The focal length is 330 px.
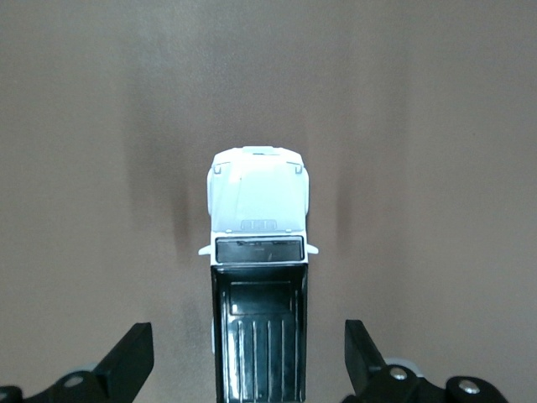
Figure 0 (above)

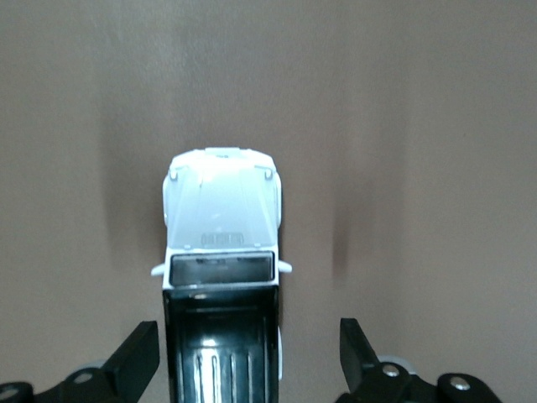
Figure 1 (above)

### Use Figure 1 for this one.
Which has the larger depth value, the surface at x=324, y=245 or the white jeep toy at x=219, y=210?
The surface at x=324, y=245

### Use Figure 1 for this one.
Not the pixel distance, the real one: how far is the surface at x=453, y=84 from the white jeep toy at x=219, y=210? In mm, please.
~138mm

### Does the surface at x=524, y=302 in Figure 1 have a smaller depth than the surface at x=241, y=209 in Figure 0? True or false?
False

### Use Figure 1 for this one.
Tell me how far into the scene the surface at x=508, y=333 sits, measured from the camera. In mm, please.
~195mm

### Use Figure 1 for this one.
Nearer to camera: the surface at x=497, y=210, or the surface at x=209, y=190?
The surface at x=209, y=190

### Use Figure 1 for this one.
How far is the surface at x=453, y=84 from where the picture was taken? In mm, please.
~169mm

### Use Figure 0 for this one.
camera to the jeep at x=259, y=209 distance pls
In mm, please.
~161mm

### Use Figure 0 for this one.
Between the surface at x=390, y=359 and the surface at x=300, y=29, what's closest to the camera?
The surface at x=300, y=29

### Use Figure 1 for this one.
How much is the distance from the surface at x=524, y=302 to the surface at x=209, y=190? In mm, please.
~197mm

